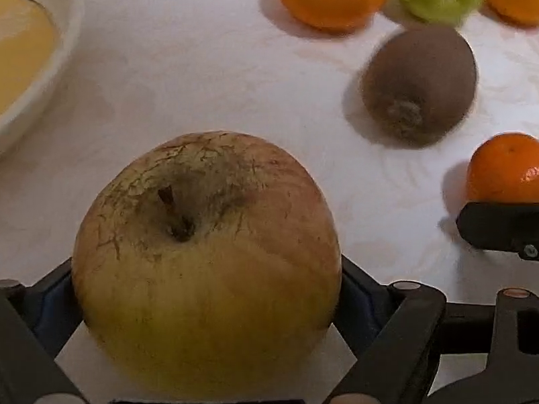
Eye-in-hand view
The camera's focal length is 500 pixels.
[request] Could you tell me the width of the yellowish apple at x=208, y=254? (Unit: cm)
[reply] 6.3cm
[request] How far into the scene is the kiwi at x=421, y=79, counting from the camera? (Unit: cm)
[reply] 18.2cm
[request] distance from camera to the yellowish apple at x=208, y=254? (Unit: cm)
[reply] 10.3cm
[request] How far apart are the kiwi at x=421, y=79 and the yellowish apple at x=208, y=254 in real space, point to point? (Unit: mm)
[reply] 126mm
